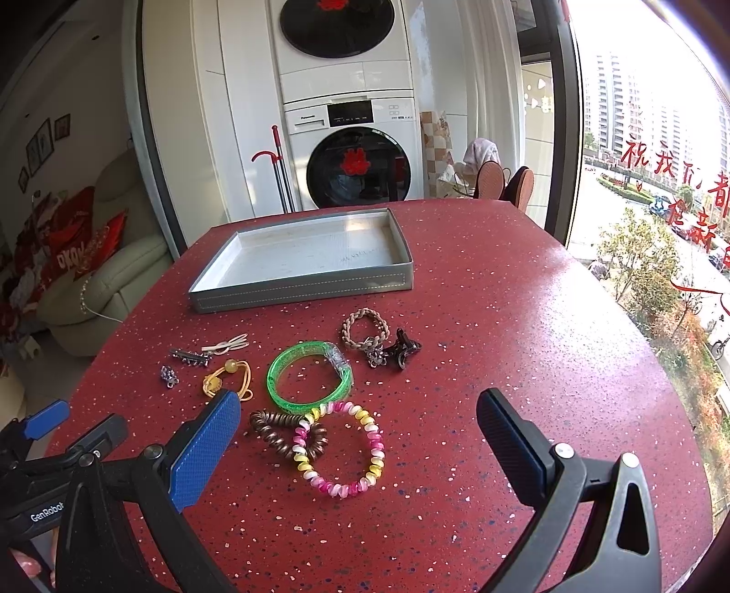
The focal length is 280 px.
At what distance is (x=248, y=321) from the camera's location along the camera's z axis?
0.319m

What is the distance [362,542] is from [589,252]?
2001 mm

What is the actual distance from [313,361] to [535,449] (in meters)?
0.218

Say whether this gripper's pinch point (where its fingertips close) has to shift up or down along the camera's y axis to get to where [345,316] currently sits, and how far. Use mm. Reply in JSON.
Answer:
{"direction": "up", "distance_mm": 31}

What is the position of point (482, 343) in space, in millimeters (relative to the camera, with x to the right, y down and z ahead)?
(120, 31, 250)

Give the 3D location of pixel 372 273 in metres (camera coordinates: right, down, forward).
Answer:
(0.016, -0.043, 0.314)

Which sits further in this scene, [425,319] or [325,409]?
[425,319]

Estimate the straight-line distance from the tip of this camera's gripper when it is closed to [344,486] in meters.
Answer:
0.080

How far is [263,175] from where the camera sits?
121.7cm

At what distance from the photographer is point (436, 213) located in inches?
20.87

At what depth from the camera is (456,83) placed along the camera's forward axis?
3.340 ft

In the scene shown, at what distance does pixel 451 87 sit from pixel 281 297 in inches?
57.19

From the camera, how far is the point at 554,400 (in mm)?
185

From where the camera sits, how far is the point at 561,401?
183 millimetres

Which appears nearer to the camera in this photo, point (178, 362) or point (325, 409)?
point (325, 409)

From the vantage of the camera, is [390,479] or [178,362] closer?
[390,479]

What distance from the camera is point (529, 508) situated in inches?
4.93

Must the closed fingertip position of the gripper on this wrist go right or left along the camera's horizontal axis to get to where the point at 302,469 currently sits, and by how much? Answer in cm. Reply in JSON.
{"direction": "left", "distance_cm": 3.7}

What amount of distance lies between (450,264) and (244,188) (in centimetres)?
122.7

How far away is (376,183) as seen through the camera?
1.234m

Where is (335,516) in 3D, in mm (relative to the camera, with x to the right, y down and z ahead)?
(-14, 133, 146)

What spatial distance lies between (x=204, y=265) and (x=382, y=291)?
0.362m

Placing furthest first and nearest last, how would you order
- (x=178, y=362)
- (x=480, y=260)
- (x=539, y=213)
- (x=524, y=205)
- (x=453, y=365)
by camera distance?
(x=539, y=213) → (x=524, y=205) → (x=480, y=260) → (x=178, y=362) → (x=453, y=365)

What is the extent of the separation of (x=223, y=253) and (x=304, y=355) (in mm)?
282

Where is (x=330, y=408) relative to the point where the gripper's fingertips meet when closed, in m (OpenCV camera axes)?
(-0.021, 0.034, 0.066)

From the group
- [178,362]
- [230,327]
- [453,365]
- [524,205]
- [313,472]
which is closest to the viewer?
[313,472]

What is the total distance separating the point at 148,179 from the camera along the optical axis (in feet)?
2.893
